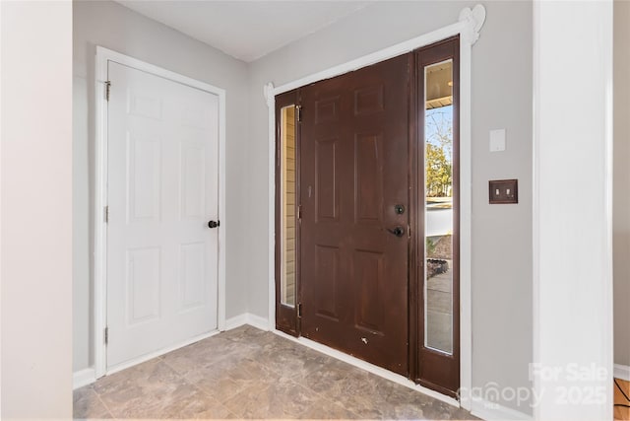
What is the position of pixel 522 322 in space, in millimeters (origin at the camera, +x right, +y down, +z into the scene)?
(1055, 571, 1555)

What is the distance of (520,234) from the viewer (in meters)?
1.56

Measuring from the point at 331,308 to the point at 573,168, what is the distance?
2.01 meters

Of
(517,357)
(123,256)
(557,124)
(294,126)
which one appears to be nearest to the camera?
(557,124)

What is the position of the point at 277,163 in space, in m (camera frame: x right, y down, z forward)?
(-0.33, -0.42, 2.68)

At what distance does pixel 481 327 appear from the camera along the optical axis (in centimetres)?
166

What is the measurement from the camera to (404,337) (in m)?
1.94

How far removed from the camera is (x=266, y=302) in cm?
279

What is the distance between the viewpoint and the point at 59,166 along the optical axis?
51.7 inches

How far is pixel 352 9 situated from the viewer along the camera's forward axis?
2.14 m

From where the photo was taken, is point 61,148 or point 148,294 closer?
point 61,148

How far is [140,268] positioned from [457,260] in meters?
2.15

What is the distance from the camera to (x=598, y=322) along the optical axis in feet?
1.66

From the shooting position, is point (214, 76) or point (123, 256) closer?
point (123, 256)

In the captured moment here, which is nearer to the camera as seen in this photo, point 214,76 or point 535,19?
point 535,19

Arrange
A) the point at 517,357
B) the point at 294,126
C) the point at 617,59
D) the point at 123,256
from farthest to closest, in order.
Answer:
1. the point at 294,126
2. the point at 123,256
3. the point at 517,357
4. the point at 617,59

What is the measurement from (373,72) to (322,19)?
2.03 ft

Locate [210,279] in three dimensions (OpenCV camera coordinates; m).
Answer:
(-0.92, 0.60, 2.67)

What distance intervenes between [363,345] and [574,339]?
1.77 metres

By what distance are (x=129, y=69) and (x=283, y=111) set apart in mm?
1162

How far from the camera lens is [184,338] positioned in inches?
97.7

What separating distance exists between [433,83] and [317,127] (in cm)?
89

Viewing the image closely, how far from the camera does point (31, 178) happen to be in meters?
1.23
